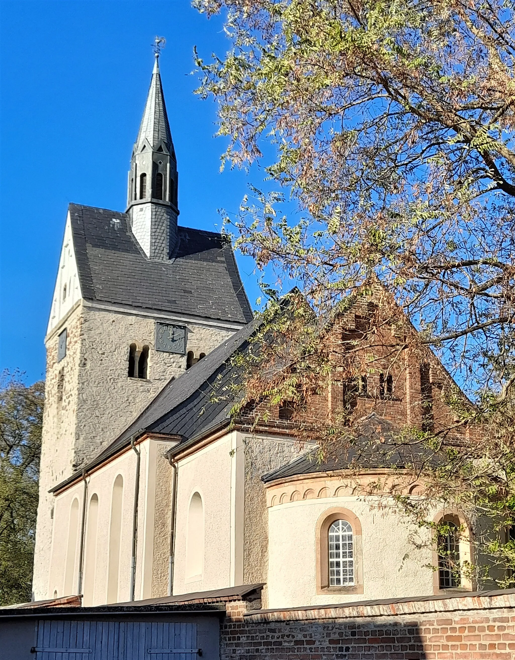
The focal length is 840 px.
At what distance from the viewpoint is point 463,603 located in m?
7.81

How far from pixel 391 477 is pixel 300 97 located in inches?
300

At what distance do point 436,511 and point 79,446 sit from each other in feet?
46.1

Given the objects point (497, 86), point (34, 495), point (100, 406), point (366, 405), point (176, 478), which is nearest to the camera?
point (497, 86)

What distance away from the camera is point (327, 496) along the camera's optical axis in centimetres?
1546

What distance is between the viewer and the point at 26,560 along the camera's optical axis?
36469 millimetres

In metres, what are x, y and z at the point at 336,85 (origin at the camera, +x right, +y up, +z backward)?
(0.93, 2.89, -9.92)

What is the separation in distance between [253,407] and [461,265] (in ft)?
25.7

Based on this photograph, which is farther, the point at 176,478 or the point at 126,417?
the point at 126,417

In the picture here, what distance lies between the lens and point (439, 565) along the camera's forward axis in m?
15.0

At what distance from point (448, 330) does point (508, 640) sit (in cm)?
390

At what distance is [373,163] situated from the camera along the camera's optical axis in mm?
10578

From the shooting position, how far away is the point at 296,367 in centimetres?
1057

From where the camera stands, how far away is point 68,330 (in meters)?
28.7

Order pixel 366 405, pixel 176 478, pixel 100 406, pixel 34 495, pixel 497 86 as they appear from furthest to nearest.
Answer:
pixel 34 495 > pixel 100 406 > pixel 176 478 > pixel 366 405 > pixel 497 86

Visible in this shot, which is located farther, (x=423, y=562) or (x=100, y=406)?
(x=100, y=406)

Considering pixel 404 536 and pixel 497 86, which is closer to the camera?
pixel 497 86

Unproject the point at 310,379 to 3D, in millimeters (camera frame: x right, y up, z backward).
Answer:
(659, -615, -10391)

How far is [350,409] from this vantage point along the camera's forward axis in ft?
39.0

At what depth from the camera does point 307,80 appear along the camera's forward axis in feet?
32.4

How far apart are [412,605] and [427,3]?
6960 mm

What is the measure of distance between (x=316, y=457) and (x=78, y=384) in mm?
14593

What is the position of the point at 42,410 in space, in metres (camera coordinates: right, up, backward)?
(-9.94, -3.71, -38.75)
